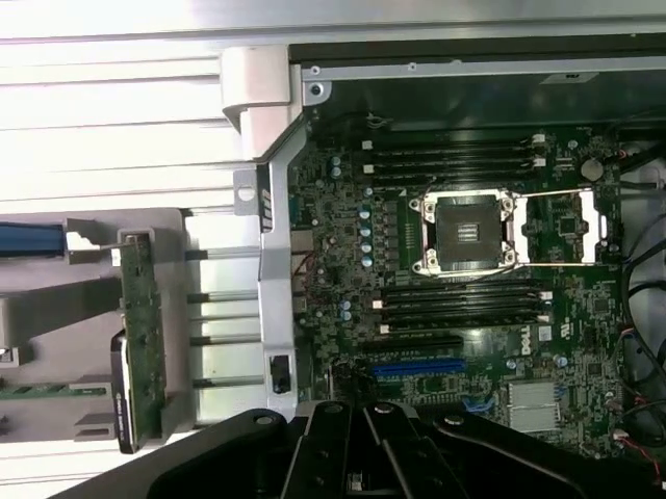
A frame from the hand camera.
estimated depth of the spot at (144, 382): 313mm
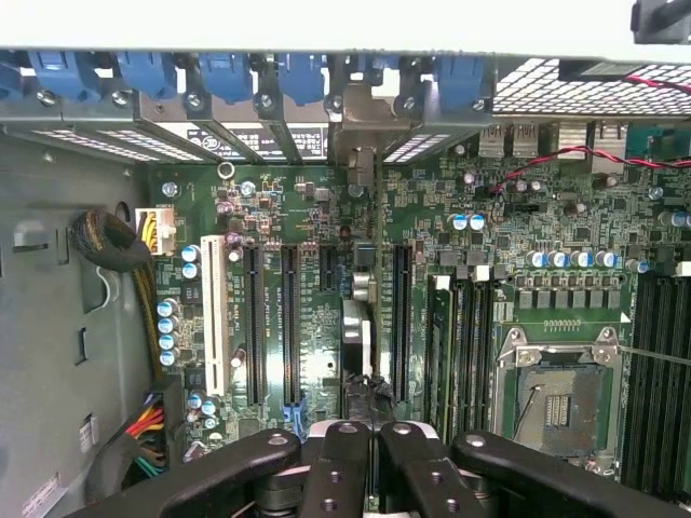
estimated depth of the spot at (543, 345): 244mm
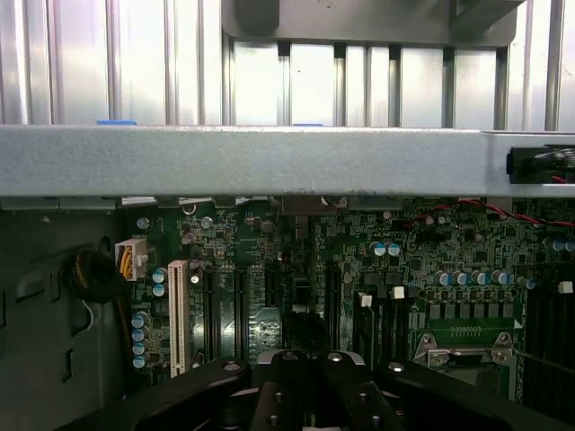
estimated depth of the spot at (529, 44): 256mm
